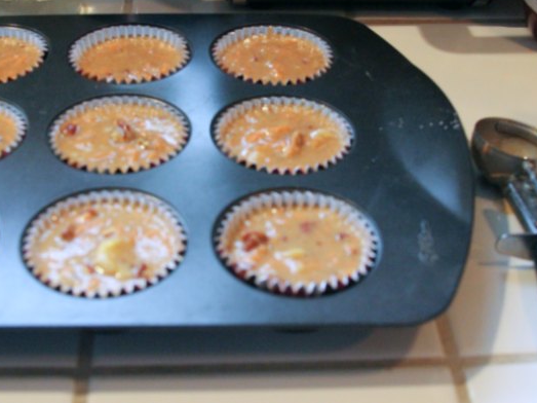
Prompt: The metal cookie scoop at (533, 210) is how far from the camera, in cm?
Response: 49.0 cm from the camera.

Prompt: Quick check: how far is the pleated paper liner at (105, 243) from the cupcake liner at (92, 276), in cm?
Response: Around 2.4 cm.

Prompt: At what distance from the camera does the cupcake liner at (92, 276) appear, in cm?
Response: Its depth is about 45.9 cm.

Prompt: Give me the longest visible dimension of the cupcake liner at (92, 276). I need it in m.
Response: Roughly 0.070 m at its longest.

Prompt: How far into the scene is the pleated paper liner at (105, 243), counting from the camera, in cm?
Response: Estimated at 47.9 cm.

